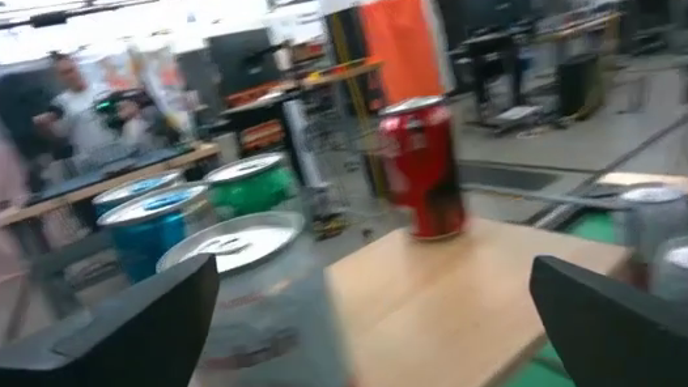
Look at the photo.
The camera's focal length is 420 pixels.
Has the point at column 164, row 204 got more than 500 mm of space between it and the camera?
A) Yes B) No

B

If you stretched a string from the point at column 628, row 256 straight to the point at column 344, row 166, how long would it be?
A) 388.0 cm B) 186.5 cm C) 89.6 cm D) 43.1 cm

A

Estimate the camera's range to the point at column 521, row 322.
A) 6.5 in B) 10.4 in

B

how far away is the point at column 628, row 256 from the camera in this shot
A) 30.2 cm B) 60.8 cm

A

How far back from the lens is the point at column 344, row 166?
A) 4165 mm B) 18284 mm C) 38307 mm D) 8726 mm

A

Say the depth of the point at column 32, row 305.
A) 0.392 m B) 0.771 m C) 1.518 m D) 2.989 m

D

